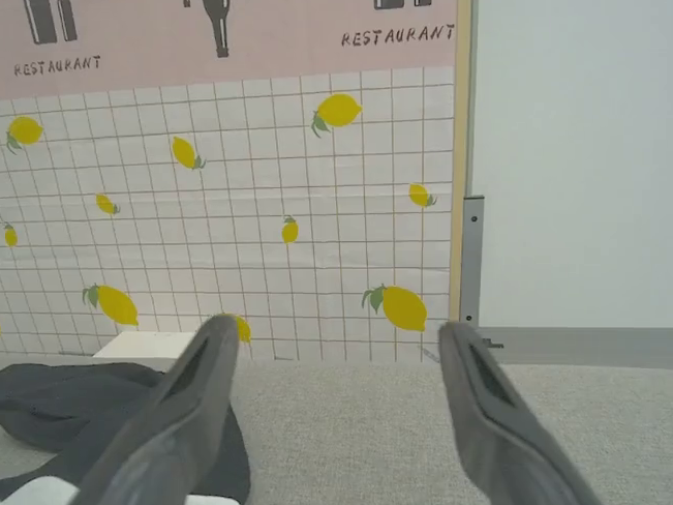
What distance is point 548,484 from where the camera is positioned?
6.8 cm

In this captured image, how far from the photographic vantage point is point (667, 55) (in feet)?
3.111

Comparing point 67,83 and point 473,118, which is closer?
point 67,83

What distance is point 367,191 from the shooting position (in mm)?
901

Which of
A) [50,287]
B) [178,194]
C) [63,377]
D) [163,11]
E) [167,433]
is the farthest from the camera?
[50,287]

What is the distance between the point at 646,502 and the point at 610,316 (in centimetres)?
92.6

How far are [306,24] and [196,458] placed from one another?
33.52 inches

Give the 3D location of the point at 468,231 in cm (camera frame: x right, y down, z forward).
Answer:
(27.0, -4.2, 106.3)

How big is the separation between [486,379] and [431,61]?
811 millimetres

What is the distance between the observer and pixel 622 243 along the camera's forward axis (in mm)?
1057

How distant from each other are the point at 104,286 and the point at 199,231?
256mm

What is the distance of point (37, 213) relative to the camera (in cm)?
101.1

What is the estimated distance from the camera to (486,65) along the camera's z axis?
992 millimetres

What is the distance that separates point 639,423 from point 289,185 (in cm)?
68.2

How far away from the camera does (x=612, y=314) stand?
1.104 m

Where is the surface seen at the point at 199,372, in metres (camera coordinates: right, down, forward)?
(-0.026, 0.022, 0.093)

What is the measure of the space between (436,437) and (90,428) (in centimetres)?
24.6

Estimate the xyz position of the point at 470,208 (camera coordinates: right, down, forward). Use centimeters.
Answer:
(27.0, -8.8, 105.0)

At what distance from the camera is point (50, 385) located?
1.361ft

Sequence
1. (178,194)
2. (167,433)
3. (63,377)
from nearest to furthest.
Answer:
1. (167,433)
2. (63,377)
3. (178,194)

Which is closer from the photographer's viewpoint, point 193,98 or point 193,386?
point 193,386

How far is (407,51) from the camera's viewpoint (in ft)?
2.708

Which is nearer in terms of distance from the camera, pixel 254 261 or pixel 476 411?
pixel 476 411
